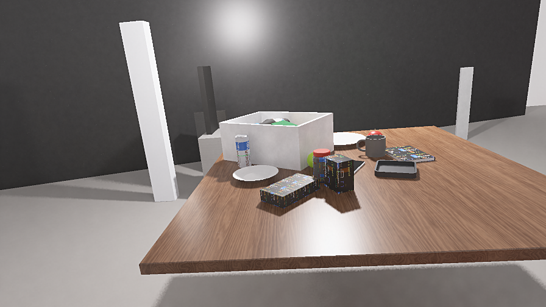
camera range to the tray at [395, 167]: 113 cm
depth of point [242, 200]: 97 cm
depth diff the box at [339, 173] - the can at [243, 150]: -30 cm
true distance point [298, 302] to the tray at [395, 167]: 81 cm
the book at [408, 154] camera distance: 124 cm
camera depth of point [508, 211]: 78 cm
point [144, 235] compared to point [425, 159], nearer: point [425, 159]
